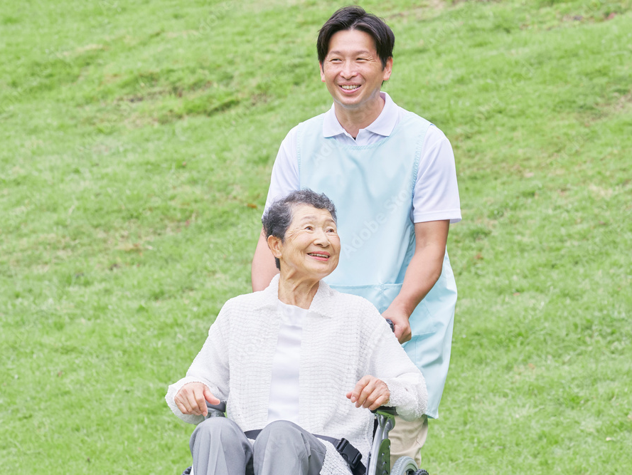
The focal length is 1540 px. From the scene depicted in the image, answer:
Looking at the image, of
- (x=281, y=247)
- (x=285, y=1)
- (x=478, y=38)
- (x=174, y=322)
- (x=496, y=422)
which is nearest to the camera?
(x=281, y=247)

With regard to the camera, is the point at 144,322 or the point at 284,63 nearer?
the point at 144,322

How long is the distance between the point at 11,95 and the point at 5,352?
39.6 ft

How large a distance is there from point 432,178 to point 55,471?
15.4 feet

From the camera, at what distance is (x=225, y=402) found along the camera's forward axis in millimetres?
5540

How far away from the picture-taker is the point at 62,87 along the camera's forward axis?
2465 centimetres

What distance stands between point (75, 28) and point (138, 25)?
4.29ft

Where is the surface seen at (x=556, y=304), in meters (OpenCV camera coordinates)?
(1.92, 0.53, 12.31)

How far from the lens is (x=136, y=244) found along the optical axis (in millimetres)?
16687

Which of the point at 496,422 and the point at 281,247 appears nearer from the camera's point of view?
the point at 281,247

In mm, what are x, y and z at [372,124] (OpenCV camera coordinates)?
(219, -438, 6022)

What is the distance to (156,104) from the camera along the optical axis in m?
22.5

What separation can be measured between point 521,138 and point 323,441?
12650mm

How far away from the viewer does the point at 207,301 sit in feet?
46.2

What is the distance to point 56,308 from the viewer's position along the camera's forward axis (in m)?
14.6

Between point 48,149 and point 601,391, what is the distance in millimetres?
12340

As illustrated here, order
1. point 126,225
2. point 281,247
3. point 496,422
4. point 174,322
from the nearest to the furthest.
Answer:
point 281,247
point 496,422
point 174,322
point 126,225

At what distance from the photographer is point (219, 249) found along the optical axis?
16.0m

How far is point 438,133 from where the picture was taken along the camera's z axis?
593 centimetres

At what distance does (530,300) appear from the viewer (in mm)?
12562

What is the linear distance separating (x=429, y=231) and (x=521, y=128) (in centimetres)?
1210

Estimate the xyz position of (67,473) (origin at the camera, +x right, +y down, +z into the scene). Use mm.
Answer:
(-1555, 1471, 9628)

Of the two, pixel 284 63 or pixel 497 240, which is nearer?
pixel 497 240
